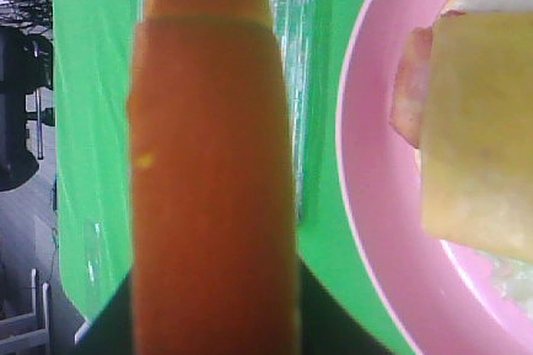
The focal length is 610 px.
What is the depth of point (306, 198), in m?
0.344
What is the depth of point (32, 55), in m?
1.995
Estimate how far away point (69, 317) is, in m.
3.096
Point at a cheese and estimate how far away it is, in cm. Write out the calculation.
Location: (510, 111)
Edges: (507, 12), (507, 256)
Size in the image = 256 - 12 = 244 px
Physical size ≈ 8.1 cm
Distance = focal length * physical size / size in the image = 610 * 8.1 / 244 = 20.2 cm
